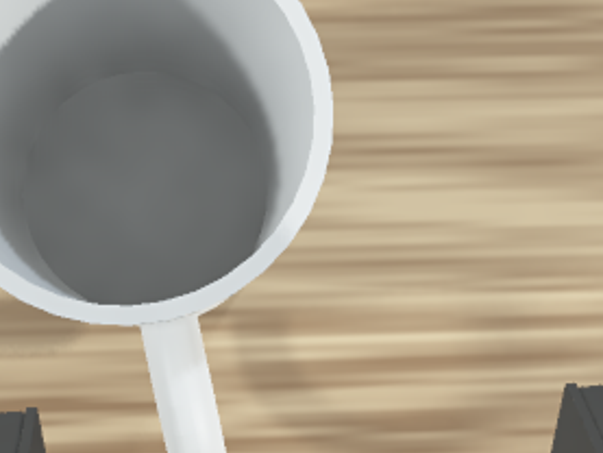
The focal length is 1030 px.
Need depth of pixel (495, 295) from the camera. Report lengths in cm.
Roughly 26.3 cm from the viewpoint.
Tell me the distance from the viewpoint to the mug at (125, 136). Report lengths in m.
The mug at (125, 136) sits about 0.253 m away.
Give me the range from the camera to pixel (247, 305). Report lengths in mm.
Close to 256 mm.
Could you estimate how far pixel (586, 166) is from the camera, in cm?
Its depth is about 26.9 cm.
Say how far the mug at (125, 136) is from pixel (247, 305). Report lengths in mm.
52 mm
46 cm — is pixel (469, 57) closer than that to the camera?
yes
